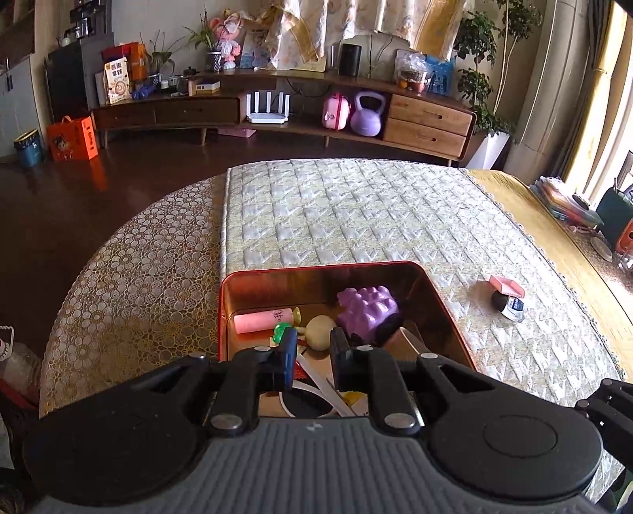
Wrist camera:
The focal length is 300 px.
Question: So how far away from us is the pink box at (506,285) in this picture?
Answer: 13.1 inches.

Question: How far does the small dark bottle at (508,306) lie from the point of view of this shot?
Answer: 12.0 inches.

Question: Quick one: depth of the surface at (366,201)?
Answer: 18.1 inches.

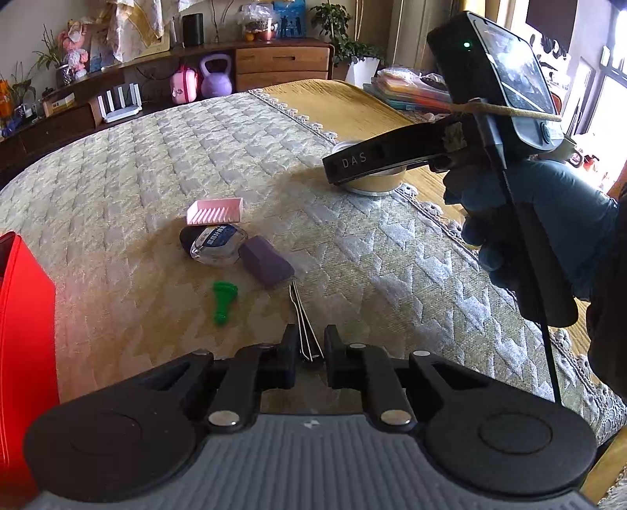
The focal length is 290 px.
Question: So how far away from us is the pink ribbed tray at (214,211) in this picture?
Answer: 8.8 inches.

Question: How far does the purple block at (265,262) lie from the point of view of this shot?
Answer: 7.5 inches.

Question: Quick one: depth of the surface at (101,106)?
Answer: 46.8 inches.

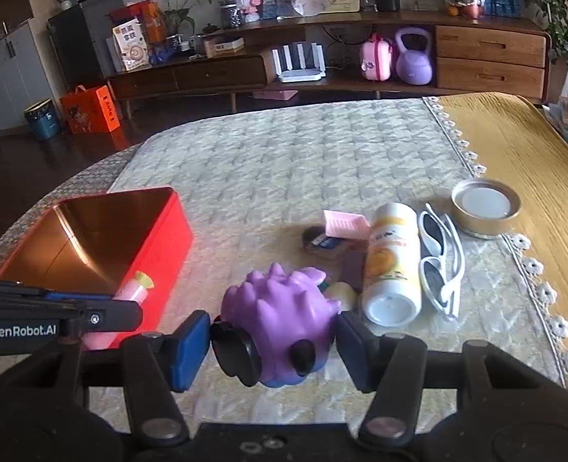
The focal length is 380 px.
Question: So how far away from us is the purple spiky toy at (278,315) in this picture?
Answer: 5.1 inches.

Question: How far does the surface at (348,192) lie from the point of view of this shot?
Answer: 17.3 inches.

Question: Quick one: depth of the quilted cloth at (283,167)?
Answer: 20.1 inches.

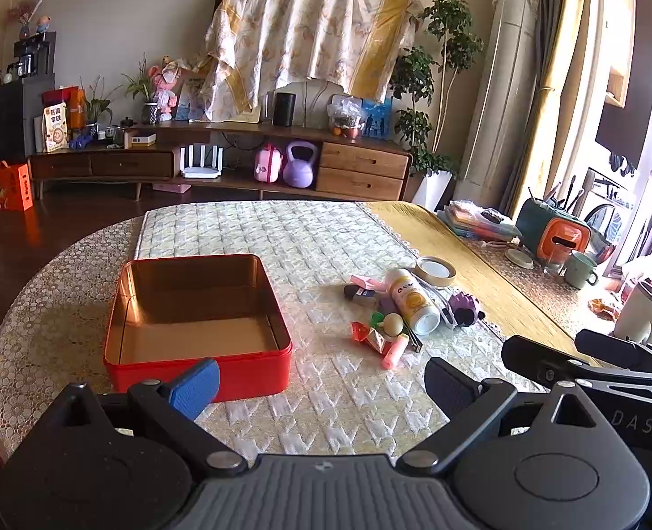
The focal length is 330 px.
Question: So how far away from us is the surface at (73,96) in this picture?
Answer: 62.6 inches.

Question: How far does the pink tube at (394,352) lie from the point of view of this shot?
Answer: 15.4 inches.

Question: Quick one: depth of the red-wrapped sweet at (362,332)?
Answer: 16.1 inches.

